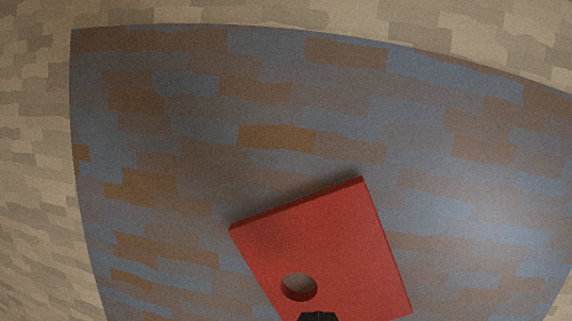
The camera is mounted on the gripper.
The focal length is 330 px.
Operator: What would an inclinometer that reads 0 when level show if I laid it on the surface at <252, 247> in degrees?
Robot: 0
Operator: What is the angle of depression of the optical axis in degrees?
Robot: 71
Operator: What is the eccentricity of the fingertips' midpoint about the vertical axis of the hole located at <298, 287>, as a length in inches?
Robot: 0.7
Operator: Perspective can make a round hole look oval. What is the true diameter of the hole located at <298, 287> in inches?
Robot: 0.9
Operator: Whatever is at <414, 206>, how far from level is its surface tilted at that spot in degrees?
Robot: 0
